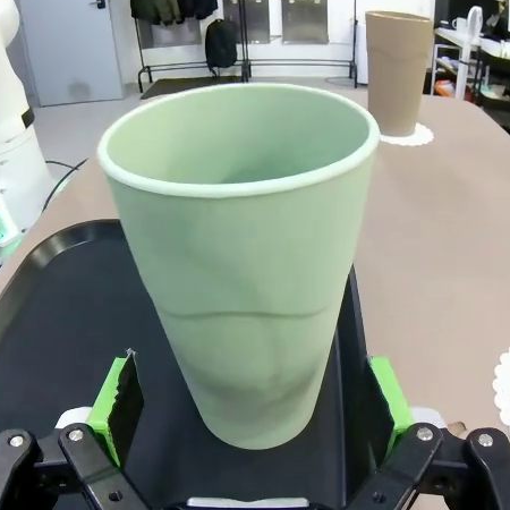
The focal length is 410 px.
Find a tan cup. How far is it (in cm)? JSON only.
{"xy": [399, 36], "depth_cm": 40.1}
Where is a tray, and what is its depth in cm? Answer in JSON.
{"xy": [41, 354], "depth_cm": 25.1}
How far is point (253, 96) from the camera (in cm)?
15.4
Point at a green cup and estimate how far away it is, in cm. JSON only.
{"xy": [260, 167], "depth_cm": 17.1}
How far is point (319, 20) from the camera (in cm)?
337.3
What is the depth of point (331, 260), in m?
0.12
